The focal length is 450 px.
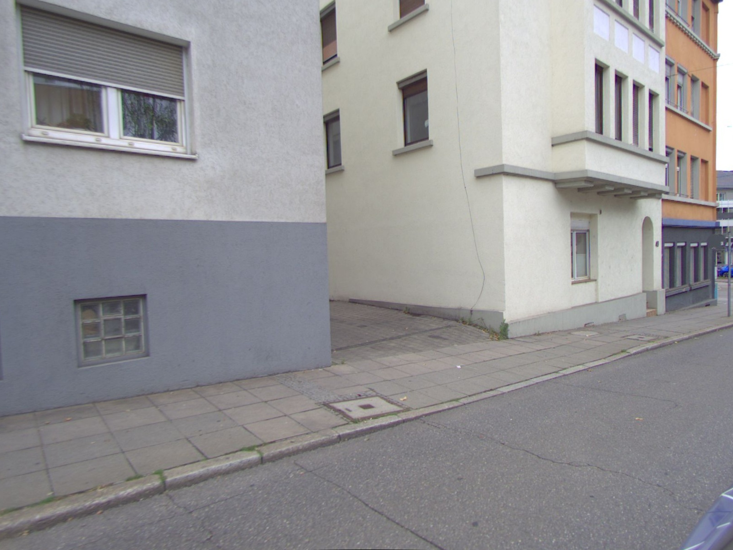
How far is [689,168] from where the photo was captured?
18571 mm

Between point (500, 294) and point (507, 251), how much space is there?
0.95m

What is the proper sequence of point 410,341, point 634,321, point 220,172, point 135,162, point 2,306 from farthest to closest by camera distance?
1. point 634,321
2. point 410,341
3. point 220,172
4. point 135,162
5. point 2,306

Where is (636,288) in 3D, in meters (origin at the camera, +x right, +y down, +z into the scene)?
(8.81, 0.43, 14.76)

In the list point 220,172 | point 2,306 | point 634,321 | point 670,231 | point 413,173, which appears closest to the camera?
point 2,306

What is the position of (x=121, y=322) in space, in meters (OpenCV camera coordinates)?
(-2.78, 0.52, 5.20)

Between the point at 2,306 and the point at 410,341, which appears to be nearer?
the point at 2,306

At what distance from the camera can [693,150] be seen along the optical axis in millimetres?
18813

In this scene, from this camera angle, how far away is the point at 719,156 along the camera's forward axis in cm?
2095

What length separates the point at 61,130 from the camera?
4846mm

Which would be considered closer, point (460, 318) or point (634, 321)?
point (460, 318)

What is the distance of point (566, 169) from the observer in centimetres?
1108

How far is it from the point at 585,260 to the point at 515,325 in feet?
15.9

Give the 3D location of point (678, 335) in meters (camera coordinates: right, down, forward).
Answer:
(7.45, 1.40, 10.79)

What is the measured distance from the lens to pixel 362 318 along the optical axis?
11.3 metres

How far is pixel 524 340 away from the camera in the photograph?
9.70 metres

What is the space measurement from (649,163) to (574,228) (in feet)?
10.3

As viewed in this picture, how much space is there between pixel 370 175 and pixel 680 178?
13.0 m

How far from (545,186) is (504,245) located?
218 cm

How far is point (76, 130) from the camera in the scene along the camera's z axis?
4.96 meters

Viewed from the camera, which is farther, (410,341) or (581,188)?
(581,188)

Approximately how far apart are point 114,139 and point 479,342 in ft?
23.3

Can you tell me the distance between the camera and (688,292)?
18588 mm
